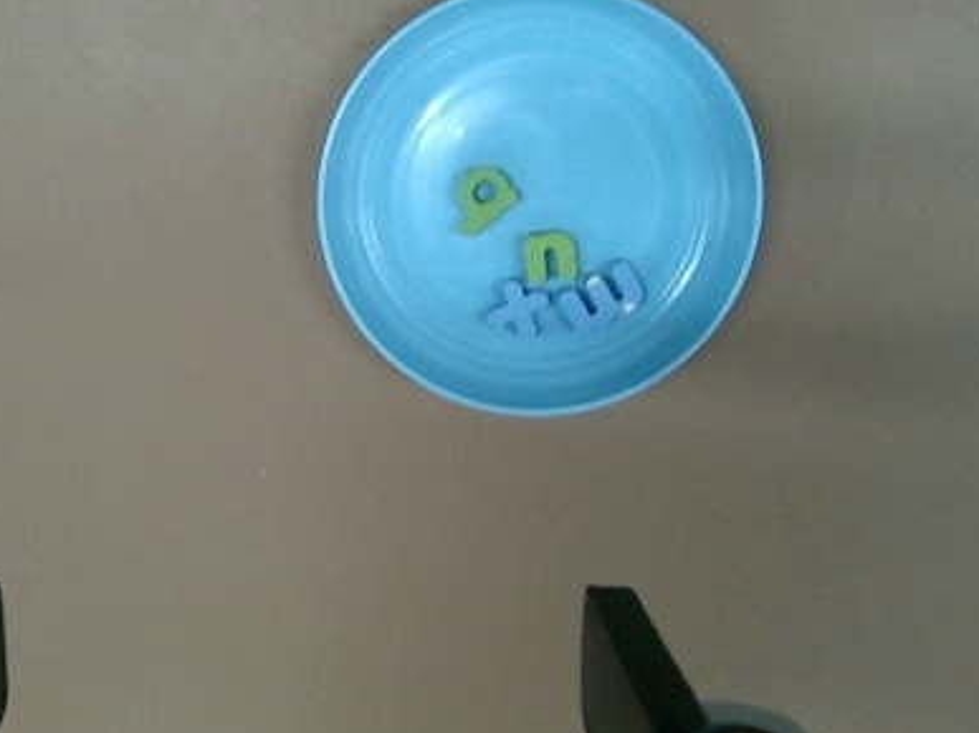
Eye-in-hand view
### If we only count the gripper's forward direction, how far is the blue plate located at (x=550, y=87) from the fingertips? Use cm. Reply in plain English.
Looking down the gripper's axis, the fingertips are behind the blue plate located at (x=550, y=87) by 29.8 cm.

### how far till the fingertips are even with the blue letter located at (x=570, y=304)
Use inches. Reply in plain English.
The approach-axis offset between the TCP and the blue letter located at (x=570, y=304) is 12.0 in.

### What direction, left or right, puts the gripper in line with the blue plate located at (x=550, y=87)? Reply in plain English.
From the hand's current position, the blue plate located at (x=550, y=87) is to the right.

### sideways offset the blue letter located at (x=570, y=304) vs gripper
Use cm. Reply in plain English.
To be in line with the blue letter located at (x=570, y=304), the fingertips should slide 11.2 cm to the right.

